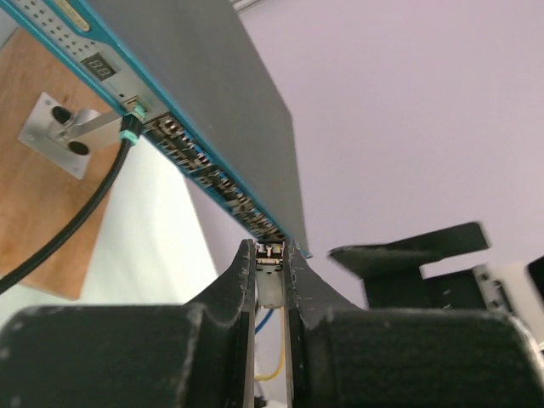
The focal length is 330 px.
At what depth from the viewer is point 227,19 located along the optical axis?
0.40 metres

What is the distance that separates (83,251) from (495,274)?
498mm

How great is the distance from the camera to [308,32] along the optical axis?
2.310 ft

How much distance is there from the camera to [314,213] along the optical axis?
767mm

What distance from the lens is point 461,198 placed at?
26.86 inches

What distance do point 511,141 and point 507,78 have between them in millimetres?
122

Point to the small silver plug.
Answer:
(269, 277)

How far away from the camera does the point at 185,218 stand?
760 mm

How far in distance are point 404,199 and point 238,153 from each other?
0.50m

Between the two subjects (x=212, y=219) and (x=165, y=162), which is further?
(x=212, y=219)

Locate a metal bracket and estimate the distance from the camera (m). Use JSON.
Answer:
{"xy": [64, 136], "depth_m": 0.450}

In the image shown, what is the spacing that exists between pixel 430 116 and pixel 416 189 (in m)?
0.15

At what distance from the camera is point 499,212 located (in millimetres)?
671

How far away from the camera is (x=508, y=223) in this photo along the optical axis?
0.67 metres

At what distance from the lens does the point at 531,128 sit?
2.099ft

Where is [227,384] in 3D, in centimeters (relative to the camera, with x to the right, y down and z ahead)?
(-0.7, 2.6, 4.8)

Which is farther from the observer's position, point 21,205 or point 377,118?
point 377,118

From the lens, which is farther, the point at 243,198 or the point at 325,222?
the point at 325,222

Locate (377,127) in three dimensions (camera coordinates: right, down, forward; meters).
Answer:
(0.219, -0.167, 0.705)
